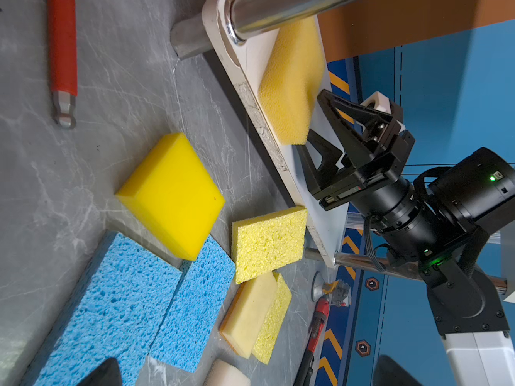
Q: Left or right: which direction should I push the yellow foam sponge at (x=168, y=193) to close its gap with the photo's centre line?
A: right
Q: If you covered the half of the photo that does show the yellow foam sponge, which half would stay visible, left or right?
A: right
